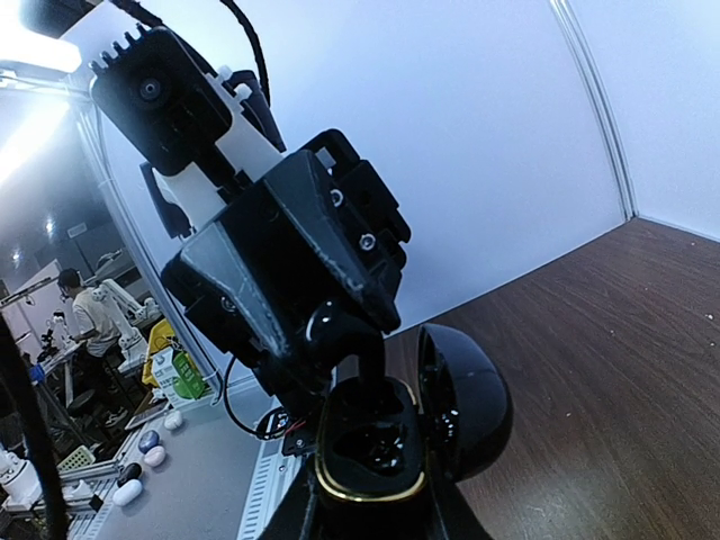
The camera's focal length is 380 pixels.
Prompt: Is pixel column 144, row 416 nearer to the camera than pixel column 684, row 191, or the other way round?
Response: Pixel column 684, row 191

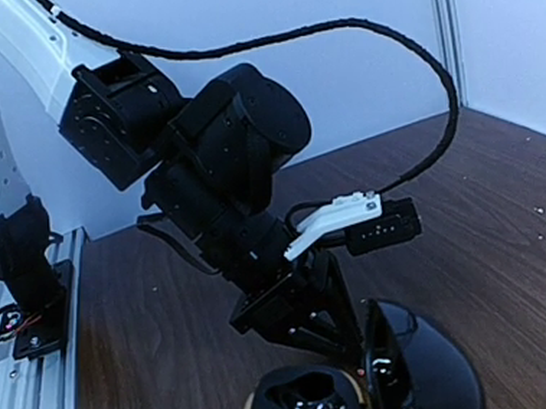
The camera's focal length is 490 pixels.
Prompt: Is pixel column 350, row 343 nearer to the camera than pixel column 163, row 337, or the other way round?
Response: Pixel column 350, row 343

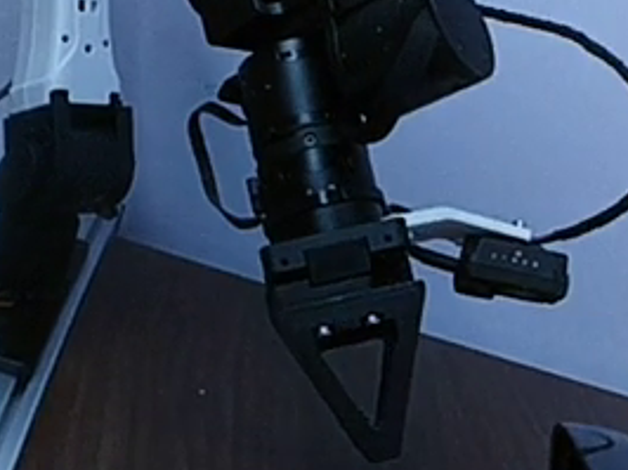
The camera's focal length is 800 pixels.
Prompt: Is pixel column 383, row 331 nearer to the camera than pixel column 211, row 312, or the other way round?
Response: Pixel column 383, row 331

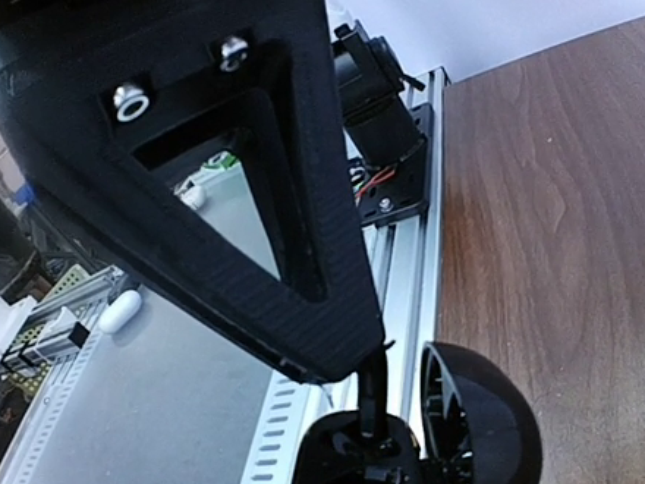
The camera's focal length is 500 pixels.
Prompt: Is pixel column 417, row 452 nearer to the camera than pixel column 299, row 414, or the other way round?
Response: Pixel column 417, row 452

